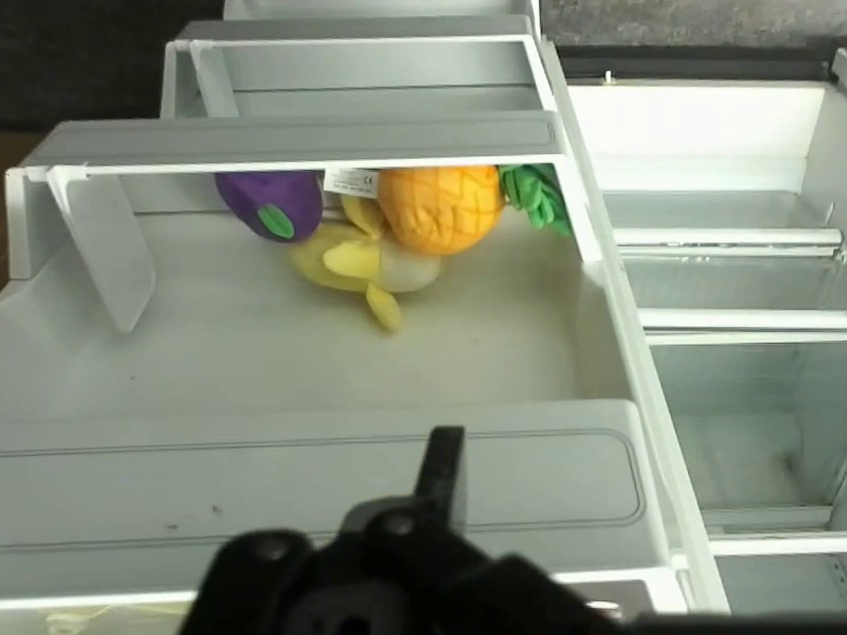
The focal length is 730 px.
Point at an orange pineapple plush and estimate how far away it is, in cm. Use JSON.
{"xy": [440, 208], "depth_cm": 52.8}
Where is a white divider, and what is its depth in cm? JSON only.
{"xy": [106, 247], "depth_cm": 55.1}
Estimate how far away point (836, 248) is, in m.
1.21
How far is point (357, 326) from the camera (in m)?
0.63
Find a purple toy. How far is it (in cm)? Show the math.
Position in the image: (276, 203)
Opposite edges: (228, 208), (323, 206)
Size in pixels = sqrt((323 - 228)^2 + (208 - 206)^2) = 95 px
True size: about 7.1 cm
Distance = focal length * true size / size in pixels = 730 * 7.1 / 95 = 54.6 cm
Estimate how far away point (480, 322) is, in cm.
63.4
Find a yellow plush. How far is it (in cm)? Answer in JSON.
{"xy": [366, 257], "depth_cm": 58.7}
